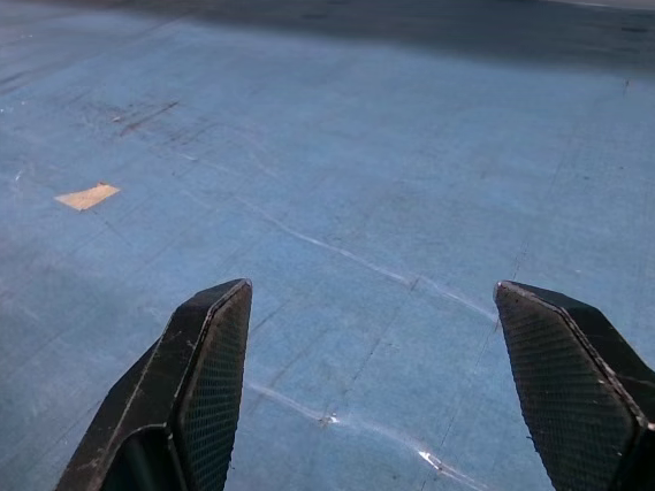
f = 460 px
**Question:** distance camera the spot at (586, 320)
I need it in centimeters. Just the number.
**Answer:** 7.8

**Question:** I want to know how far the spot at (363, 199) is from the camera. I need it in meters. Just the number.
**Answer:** 0.238

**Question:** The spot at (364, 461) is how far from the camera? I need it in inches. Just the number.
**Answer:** 5.4

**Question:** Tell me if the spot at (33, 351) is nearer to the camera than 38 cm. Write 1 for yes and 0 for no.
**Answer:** 1

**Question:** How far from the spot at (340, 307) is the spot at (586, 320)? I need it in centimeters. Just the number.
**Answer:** 11.4

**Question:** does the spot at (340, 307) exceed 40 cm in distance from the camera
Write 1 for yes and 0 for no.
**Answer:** 0

